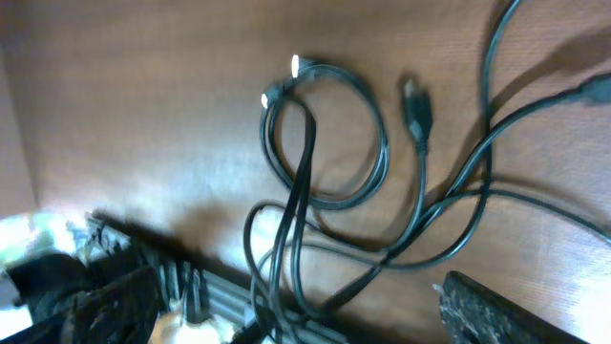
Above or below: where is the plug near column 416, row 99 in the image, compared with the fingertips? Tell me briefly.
In the image, the plug near column 416, row 99 is above the fingertips.
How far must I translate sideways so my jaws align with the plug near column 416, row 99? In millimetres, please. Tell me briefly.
About 84 mm to the right, I think.
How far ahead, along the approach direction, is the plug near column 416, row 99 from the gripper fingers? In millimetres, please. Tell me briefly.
It's 162 mm.
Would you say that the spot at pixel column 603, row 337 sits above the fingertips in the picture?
No.
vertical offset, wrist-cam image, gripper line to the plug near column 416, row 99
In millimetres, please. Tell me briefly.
You need 24 mm up.
